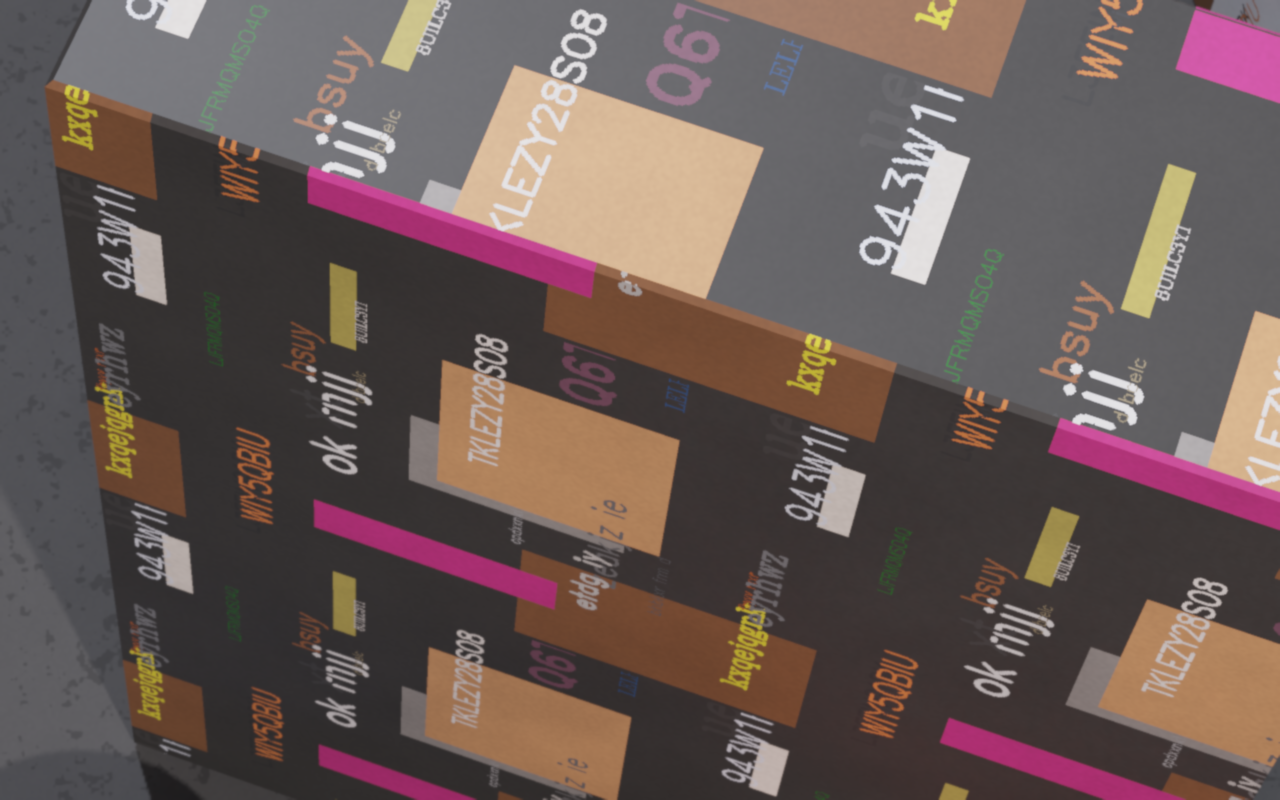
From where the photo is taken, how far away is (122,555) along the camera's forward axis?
0.548 meters

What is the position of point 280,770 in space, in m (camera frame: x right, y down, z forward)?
(-0.056, 0.058, 0.603)

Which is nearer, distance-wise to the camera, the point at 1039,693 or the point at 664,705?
the point at 1039,693

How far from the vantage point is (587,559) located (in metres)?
0.496

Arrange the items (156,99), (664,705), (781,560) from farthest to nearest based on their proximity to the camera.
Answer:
(664,705)
(781,560)
(156,99)

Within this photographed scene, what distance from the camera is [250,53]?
0.438 meters

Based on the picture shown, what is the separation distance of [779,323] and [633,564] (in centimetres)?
7.4

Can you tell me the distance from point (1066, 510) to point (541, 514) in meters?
0.078

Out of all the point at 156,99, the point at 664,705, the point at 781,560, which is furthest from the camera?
the point at 664,705

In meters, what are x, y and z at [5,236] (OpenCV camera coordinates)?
(-0.108, -0.028, 0.655)

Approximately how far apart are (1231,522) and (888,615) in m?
0.063

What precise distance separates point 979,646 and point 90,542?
0.201 m

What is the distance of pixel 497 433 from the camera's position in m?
0.473

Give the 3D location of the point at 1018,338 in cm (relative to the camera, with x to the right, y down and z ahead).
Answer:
(4.2, -0.7, 42.8)

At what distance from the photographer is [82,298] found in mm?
479

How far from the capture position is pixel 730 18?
444mm

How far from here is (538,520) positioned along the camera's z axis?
0.491 m

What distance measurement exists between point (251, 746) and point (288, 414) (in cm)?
12.2

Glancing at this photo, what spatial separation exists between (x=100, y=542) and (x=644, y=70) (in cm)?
21.9

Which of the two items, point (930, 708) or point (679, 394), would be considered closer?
point (679, 394)

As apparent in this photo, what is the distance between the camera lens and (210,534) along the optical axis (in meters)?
0.530

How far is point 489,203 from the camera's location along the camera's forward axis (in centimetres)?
43.1

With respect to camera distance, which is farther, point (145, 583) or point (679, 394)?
point (145, 583)
